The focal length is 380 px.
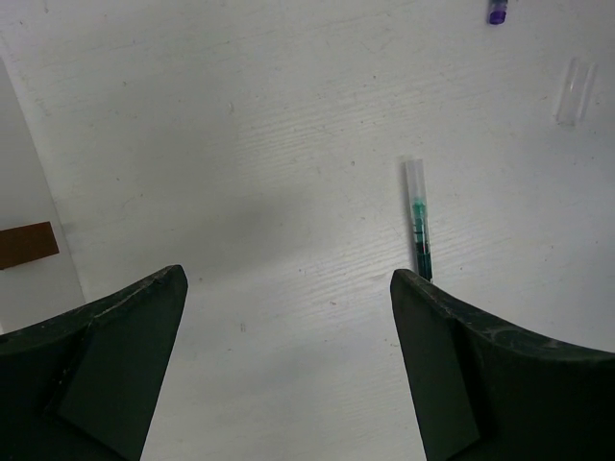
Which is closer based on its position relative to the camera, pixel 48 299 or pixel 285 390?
pixel 48 299

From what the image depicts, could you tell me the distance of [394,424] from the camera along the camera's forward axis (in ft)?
0.942

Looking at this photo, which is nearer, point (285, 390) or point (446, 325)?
point (446, 325)

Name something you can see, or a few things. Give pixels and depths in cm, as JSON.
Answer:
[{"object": "green pen", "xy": [419, 226], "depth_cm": 26.3}]

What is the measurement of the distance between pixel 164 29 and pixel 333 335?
0.776 ft

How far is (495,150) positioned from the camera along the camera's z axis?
0.264 meters

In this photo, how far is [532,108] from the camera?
0.262m

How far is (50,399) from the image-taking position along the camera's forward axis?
0.072 m

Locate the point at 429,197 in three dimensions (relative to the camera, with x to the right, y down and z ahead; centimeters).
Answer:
(9.1, -2.6, 26.6)

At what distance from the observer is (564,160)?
268 mm

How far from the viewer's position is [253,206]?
25.9cm

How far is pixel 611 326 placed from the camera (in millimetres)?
287

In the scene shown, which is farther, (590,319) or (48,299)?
(590,319)

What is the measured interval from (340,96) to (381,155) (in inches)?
1.89

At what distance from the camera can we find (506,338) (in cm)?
7.8

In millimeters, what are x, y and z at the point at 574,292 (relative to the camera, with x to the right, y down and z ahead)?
(207, 44, 282)

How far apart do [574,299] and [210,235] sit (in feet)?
0.899

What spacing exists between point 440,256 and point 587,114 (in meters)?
0.144
